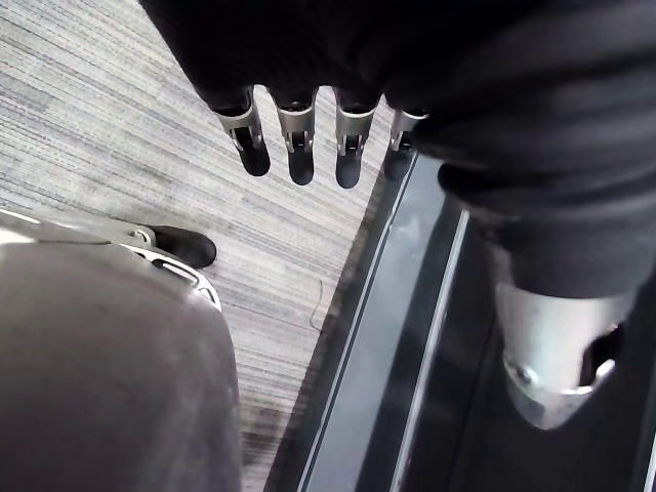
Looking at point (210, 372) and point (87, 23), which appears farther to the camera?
point (87, 23)

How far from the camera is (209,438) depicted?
0.122 metres

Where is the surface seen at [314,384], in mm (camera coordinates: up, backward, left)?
(-268, -647, 49)

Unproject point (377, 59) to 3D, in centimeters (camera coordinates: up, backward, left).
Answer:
(3.8, -6.1, -0.8)

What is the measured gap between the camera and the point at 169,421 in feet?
0.353

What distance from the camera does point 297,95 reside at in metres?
0.117

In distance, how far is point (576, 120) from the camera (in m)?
0.049

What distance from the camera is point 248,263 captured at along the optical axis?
60.1 centimetres

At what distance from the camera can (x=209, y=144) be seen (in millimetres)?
567

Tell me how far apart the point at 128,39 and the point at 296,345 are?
61.9cm

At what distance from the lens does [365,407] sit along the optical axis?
0.553 m

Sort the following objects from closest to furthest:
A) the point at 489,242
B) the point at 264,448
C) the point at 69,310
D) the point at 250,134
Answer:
the point at 489,242 < the point at 69,310 < the point at 250,134 < the point at 264,448

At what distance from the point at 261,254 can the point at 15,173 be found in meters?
0.385

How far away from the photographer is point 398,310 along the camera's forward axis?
1.915ft

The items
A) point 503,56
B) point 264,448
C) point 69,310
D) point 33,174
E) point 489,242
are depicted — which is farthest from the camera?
point 264,448

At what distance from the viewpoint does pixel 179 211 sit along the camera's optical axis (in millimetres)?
551

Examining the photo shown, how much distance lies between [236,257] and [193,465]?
510 mm

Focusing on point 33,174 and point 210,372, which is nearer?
point 210,372

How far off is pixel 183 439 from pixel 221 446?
2.5 cm

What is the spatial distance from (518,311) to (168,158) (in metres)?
0.602

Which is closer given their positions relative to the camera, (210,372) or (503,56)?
(503,56)

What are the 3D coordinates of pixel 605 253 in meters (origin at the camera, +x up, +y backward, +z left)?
(0.000, -0.063, -0.054)

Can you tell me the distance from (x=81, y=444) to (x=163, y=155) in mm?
561
